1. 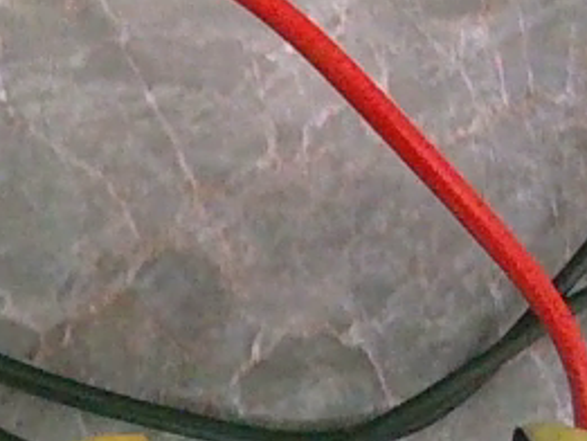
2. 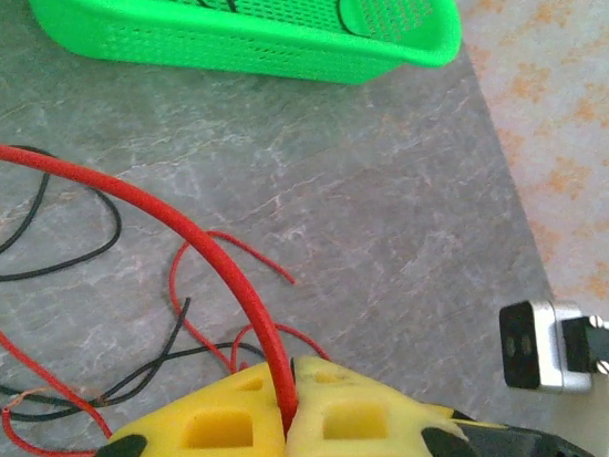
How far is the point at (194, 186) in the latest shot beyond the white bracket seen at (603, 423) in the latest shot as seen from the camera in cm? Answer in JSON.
{"result_cm": 13.8}

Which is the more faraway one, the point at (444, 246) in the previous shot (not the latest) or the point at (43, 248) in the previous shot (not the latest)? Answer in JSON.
{"result": "point at (444, 246) in the previous shot (not the latest)"}

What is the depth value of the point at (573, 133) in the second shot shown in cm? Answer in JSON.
{"result_cm": 56.1}

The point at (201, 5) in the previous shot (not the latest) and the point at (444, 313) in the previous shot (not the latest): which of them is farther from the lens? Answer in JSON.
{"result": "point at (444, 313) in the previous shot (not the latest)"}

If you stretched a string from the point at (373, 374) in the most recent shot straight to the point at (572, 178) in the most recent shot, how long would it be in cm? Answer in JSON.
{"result_cm": 40.1}

